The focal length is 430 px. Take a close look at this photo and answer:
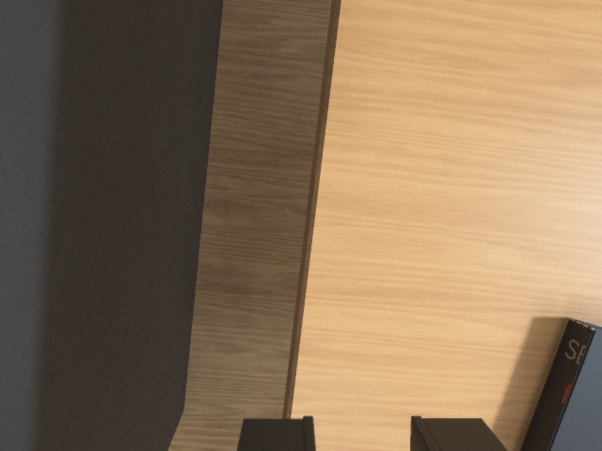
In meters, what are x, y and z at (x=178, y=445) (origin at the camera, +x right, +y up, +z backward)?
(-0.330, -0.593, -1.163)

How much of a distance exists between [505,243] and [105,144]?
0.388m

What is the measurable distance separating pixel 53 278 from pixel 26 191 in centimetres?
8.7

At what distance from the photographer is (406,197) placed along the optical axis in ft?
0.655

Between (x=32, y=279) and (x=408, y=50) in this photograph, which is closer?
(x=408, y=50)

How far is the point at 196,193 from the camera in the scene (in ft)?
3.202

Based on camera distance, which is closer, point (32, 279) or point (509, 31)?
point (509, 31)

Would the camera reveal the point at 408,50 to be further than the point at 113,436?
No

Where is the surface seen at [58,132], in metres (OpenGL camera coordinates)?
(-0.192, 0.074, -0.344)

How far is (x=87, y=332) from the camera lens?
447 mm

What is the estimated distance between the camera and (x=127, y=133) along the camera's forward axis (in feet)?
1.634

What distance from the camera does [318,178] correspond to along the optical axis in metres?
0.197

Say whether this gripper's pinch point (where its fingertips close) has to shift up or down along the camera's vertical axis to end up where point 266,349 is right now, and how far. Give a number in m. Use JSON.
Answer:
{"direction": "down", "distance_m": 0.282}

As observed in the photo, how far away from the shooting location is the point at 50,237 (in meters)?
0.349

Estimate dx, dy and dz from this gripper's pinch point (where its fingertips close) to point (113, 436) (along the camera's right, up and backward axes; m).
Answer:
(-0.262, -0.229, -0.469)

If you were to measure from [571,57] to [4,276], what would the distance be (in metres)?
0.356

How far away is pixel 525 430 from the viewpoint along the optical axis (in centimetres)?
21.5

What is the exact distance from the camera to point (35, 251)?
0.329m

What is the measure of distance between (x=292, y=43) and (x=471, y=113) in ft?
3.180

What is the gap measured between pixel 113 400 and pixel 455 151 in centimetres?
53.9

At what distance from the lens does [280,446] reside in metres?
0.089

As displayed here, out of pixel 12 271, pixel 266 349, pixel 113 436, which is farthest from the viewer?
pixel 266 349

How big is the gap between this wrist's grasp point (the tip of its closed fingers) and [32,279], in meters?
0.315

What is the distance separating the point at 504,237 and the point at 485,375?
68mm

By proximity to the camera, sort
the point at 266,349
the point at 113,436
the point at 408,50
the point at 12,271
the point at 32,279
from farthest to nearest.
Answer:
the point at 266,349
the point at 113,436
the point at 32,279
the point at 12,271
the point at 408,50

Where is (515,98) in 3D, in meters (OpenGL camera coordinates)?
(0.098, 0.058, -0.198)

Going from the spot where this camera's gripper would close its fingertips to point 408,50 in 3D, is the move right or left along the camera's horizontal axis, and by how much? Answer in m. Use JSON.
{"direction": "right", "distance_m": 0.034}
